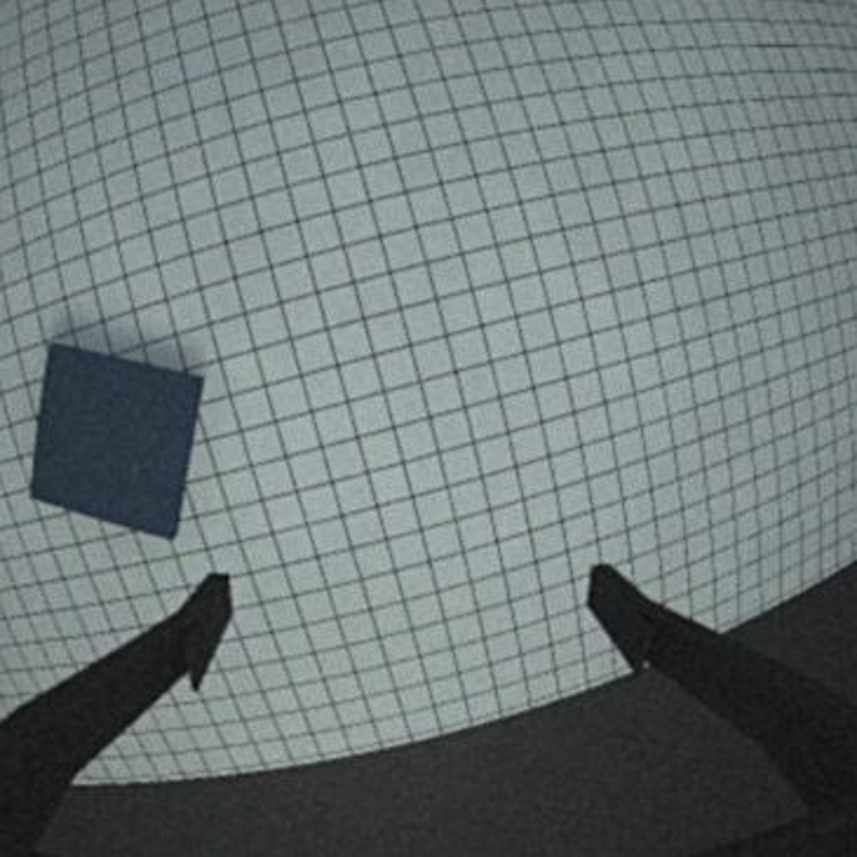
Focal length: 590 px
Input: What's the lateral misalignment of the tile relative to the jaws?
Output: Left: 4.2 inches.
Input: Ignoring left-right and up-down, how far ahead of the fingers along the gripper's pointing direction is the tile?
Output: 2.5 inches.
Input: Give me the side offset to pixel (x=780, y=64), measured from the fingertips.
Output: Right: 7.4 inches.
